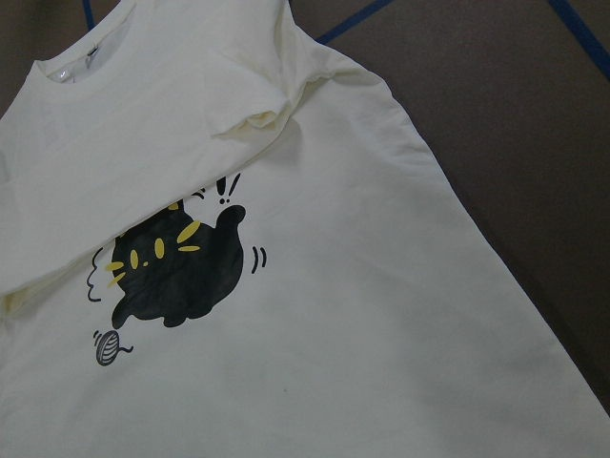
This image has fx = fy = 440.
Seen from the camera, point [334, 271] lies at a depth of 330mm.
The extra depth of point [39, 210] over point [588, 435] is 232mm.
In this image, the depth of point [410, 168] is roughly 324mm.
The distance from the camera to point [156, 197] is 414mm.
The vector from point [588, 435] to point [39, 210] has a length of 521mm.
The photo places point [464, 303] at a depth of 288mm.
